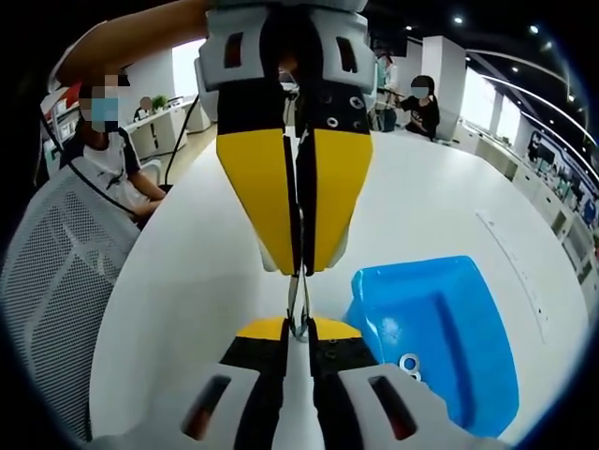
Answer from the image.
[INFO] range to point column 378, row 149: 45 cm
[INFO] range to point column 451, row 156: 52 cm
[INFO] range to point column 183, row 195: 28 cm
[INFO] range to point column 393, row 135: 59 cm
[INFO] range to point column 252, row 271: 18 cm
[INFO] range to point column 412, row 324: 14 cm
